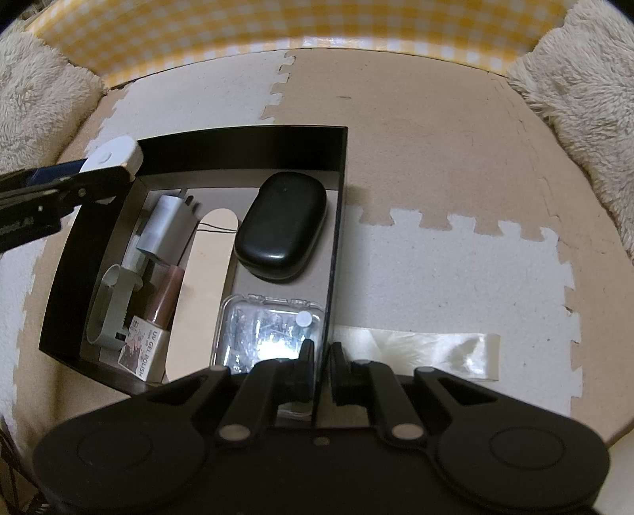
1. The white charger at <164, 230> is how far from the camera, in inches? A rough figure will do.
~7 inches.
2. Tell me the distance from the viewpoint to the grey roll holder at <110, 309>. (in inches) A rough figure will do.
~7 inches.
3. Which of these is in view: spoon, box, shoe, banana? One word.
Box
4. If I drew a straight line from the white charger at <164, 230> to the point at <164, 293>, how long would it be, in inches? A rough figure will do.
~2 inches.
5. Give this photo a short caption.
Small items in an open box
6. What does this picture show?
A black gripper is in front of an open black box of small items, which sits on beige and white foam mats.
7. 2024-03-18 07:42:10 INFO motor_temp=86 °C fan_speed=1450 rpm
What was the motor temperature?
The motor temperature was 86 °C.
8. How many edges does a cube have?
A cube has 12 edges.
